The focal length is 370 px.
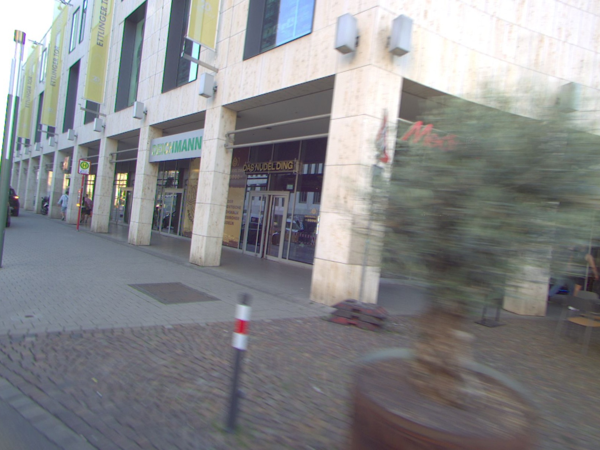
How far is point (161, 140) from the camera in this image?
43.6 ft

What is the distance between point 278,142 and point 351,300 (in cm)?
399

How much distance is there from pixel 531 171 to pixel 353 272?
16.6 feet

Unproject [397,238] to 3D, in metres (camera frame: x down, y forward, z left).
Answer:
(0.07, 1.98, -0.53)

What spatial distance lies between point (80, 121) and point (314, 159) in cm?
1426

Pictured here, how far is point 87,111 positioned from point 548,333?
19.0 m

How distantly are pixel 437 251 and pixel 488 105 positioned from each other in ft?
2.00

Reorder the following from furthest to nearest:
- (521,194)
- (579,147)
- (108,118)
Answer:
(108,118), (521,194), (579,147)

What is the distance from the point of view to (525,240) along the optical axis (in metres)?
1.42

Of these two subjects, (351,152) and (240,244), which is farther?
(240,244)

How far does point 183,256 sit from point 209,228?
262 centimetres

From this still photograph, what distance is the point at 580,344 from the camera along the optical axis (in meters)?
5.96

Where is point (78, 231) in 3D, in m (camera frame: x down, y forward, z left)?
(0.31, 17.40, 9.97)

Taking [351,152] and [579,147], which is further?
[351,152]

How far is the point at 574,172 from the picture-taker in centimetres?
141

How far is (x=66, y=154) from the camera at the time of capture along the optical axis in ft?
82.7

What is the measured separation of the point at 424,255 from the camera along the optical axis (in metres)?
1.63

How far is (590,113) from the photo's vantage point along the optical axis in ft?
4.78

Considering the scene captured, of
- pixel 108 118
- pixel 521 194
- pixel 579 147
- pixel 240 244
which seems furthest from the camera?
pixel 108 118

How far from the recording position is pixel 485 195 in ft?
4.77

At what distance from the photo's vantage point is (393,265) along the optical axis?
1954 millimetres

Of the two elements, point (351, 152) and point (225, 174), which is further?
point (225, 174)

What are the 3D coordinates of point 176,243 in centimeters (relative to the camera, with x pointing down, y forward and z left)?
(81, 1639, 533)
